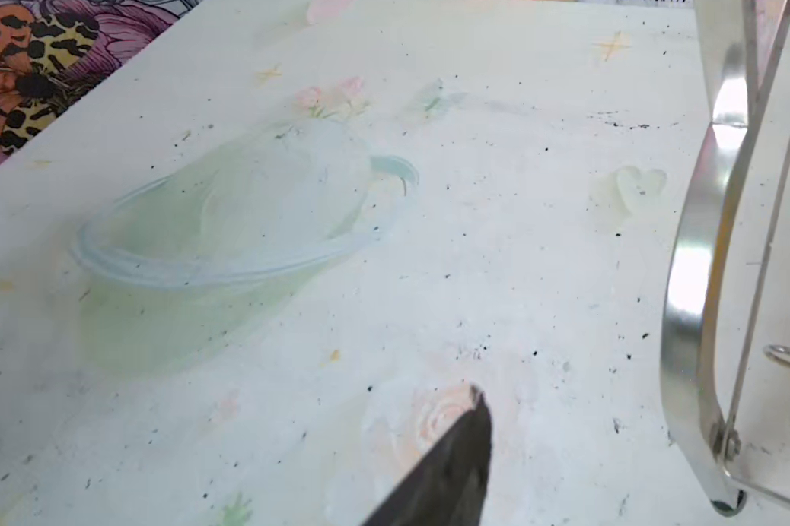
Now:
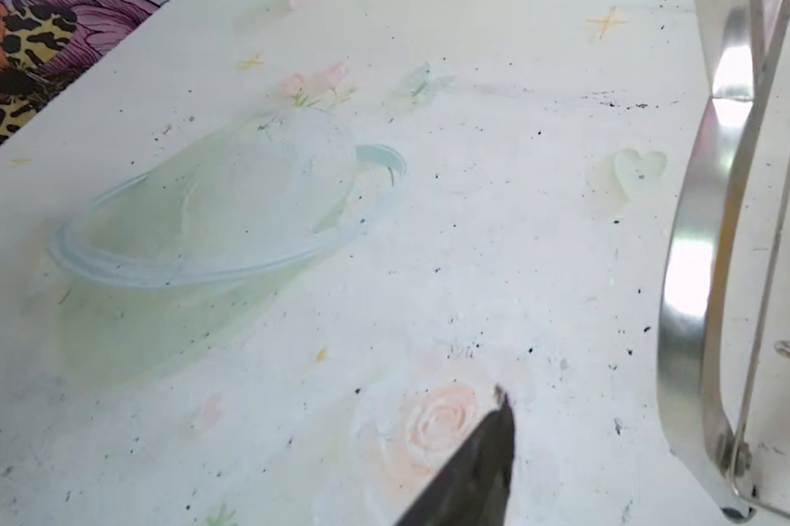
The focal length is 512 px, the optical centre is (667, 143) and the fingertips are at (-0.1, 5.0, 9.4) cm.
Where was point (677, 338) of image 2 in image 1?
[681, 326]
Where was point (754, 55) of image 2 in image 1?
[749, 84]
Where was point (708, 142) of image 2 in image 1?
[708, 161]
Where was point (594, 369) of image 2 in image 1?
[595, 371]
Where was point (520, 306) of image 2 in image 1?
[525, 312]
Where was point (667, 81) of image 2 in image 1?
[668, 103]
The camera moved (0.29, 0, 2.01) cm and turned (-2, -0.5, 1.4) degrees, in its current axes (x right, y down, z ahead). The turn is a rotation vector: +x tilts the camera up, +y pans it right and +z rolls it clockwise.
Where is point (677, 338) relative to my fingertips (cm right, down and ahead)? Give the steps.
Match in image 1: (681, 326)
Lens distortion: small
Without the rotation = (681, 326) rotated by (2, 0.5, -1.4) degrees = (689, 306)
Disparity in y = 306 - 338 = -32 px
Pixels from centre = 306 - 143 = 163 px
Depth = (focal length * move down - pixels from centre * move ahead) / disparity = (512 * 0 - 163 * 2.01) / (-32) = (0 - 327.63) / (-32) = -327.63 / (-32) = 10.2 cm
Right of the camera: about 0.2 cm
Down from the camera: about 3.6 cm
From the fingertips = (right, down, depth) - fingertips = (0.2, 3.6, 10.2) - (-0.1, 5.0, 9.4) = (0.3, -1.4, 0.8) cm
Would closing now pinch that exact spot? maybe
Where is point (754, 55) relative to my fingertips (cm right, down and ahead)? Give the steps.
Match in image 1: (749, 84)
Lens distortion: small
Without the rotation = (749, 84) rotated by (2, 0.5, -1.4) degrees = (752, 64)
Disparity in y = 64 - 55 = 9 px, too small to triangulate
Depth by eye: about 11.4 cm
Right of the camera = (x - centre x) * depth / focal length = (754 - 667) * 11.4 / 512 = 1.9 cm
Down from the camera = (y - centre y) * depth / focal length = (55 - 143) * 11.4 / 512 = -2.0 cm
From the fingertips = (right, down, depth) - fingertips = (1.9, -2.0, 11.4) - (-0.1, 5.0, 9.4) = (2.0, -7.0, 2.0) cm
Would closing now pinch that exact spot? no
